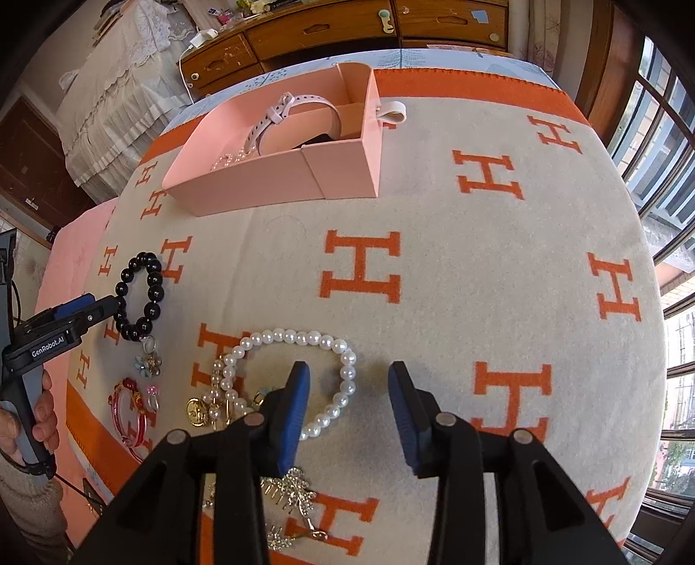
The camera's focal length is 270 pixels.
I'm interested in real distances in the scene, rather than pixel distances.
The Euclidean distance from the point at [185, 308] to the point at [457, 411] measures 19.5 cm.
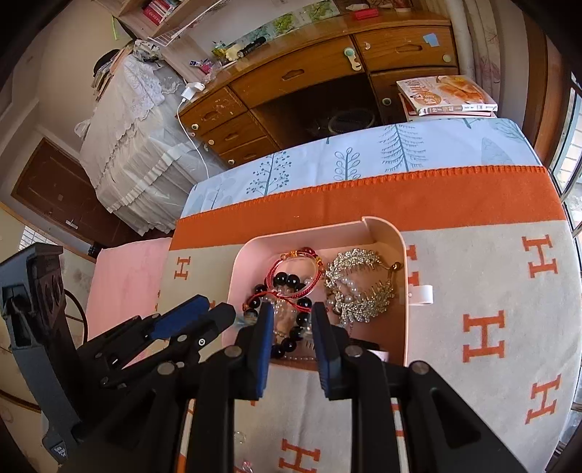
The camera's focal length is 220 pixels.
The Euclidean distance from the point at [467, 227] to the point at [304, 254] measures 18.2 cm.
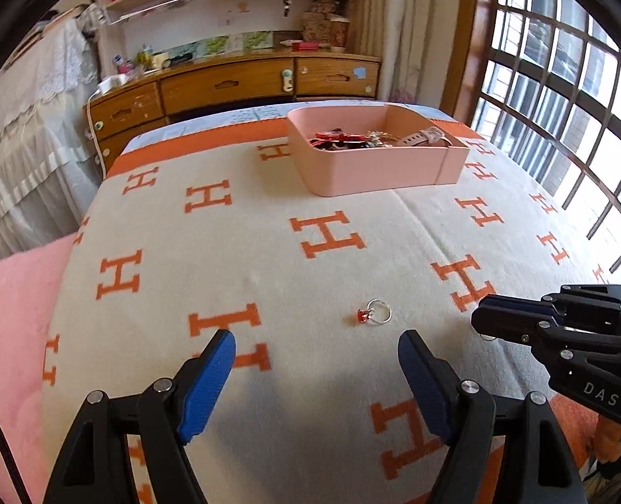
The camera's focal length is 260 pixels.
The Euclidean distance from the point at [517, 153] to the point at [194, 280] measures 92.0 cm.
